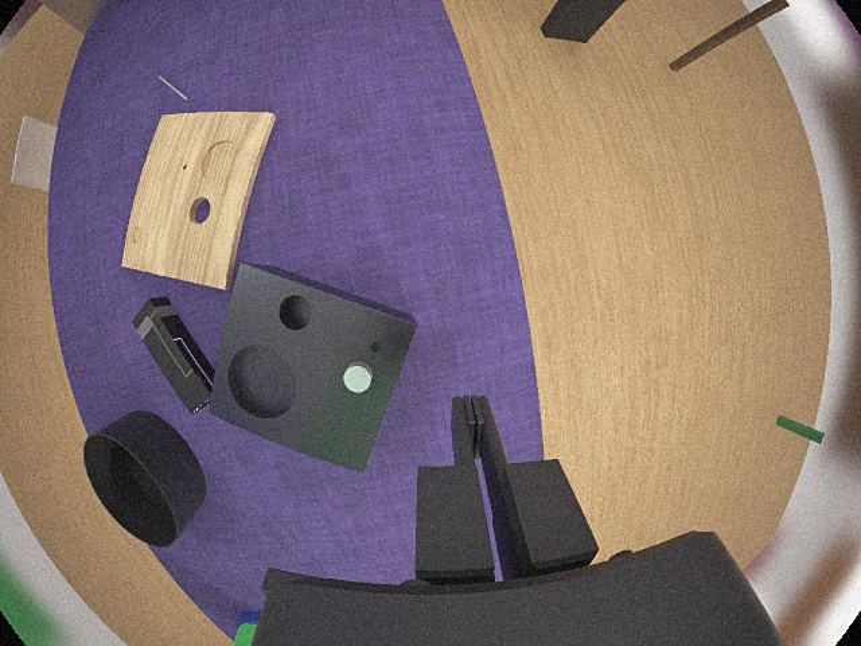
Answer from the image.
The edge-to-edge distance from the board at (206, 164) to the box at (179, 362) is 1.7 centimeters.
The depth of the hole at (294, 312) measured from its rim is 1.8 centimeters.
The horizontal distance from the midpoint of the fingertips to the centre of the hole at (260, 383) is 11.1 centimeters.
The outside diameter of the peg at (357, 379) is 1.5 centimeters.
